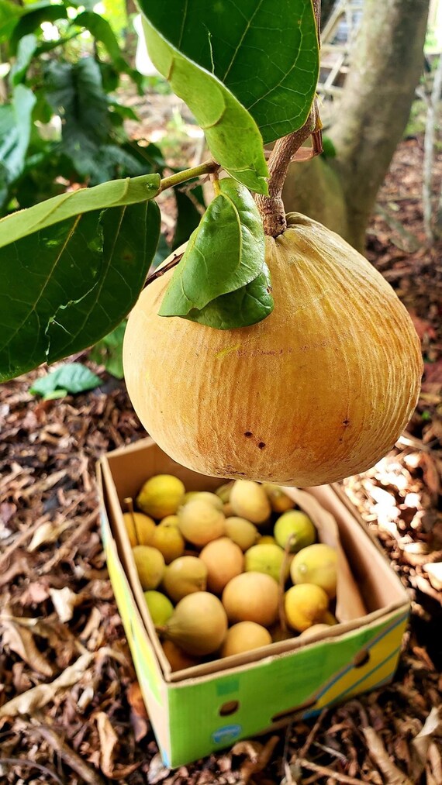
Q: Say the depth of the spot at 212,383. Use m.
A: About 0.683m.
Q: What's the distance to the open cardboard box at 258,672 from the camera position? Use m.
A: About 1.130m.
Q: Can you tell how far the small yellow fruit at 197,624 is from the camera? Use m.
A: About 1.222m.
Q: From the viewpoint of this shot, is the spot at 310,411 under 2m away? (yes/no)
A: Yes.
